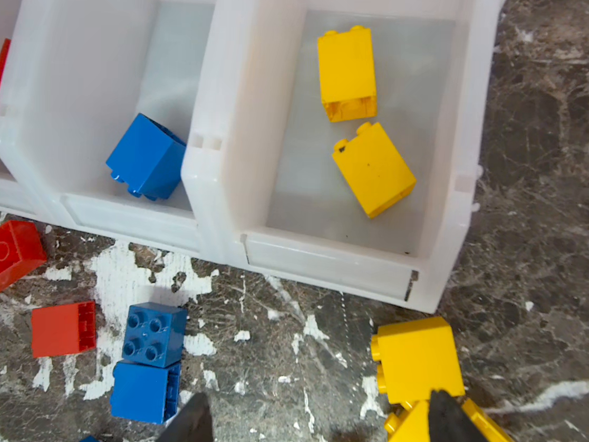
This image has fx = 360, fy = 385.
**After swapping the square blue lego at (146, 159) with the yellow lego at (375, 170), is the square blue lego at (146, 159) on the left or right side of the yellow lego at (375, 170), as seen by the camera?
a: right
b: left**
a

**Is it wrong to say that the square blue lego at (146, 159) sits left of the yellow lego at (375, 170) from the camera's point of view?
a: no
b: yes**
a

